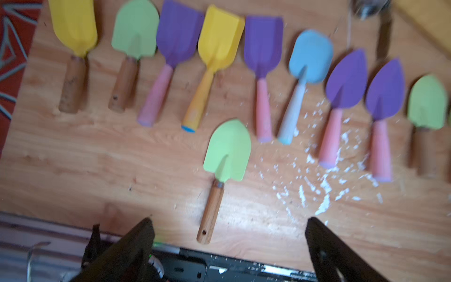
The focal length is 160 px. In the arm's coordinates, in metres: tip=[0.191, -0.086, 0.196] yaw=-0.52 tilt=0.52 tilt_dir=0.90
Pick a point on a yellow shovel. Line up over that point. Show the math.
Yellow shovel: at (72, 14)
Where the gripper would land: (219, 172)
Gap right in the image ≈ -0.244 m
Gap up in the image ≈ 0.249 m
Image right, in the arm's axes = (cos(yaw), sin(yaw)) = (cos(-0.52), sin(-0.52)) = (0.868, -0.497)
Image up, in the arm's axes = (-sin(yaw), cos(yaw)) = (0.497, 0.868)
Move = gap right * image right + gap up * image up = -0.244 * (0.868, -0.497) + 0.249 * (0.497, 0.868) = (-0.088, 0.337) m
New position = tip + move = (0.191, -0.086) + (-0.088, 0.337) = (0.103, 0.251) m
Distance to move = sqrt((-0.088)^2 + 0.337^2) = 0.348 m
Lined up before moving (within 0.02 m)? 0.348 >= 0.02, so no
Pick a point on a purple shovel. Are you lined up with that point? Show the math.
Purple shovel: at (263, 33)
Where the gripper would land: (219, 172)
Gap right in the image ≈ 0.078 m
Gap up in the image ≈ 0.226 m
Image right, in the arm's axes = (cos(yaw), sin(yaw)) = (cos(-0.52), sin(-0.52)) = (0.868, -0.497)
Image up, in the arm's axes = (-sin(yaw), cos(yaw)) = (0.497, 0.868)
Move = gap right * image right + gap up * image up = 0.078 * (0.868, -0.497) + 0.226 * (0.497, 0.868) = (0.180, 0.157) m
New position = tip + move = (0.191, -0.086) + (0.180, 0.157) = (0.371, 0.071) m
Distance to move = sqrt(0.180^2 + 0.157^2) = 0.239 m
Lined up (within 0.02 m)? 0.239 >= 0.02, so no
